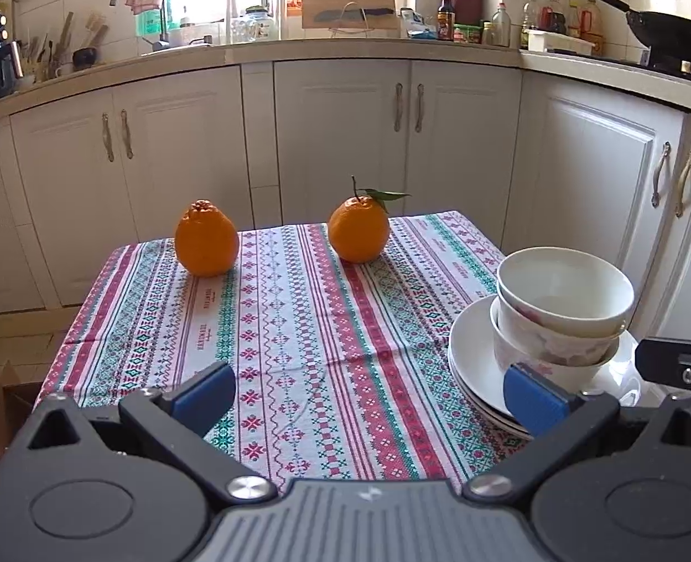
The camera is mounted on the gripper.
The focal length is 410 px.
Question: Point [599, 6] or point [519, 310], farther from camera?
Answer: point [599, 6]

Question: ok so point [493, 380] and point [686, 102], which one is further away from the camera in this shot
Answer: point [686, 102]

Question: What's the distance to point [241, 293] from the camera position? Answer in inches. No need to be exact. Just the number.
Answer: 19

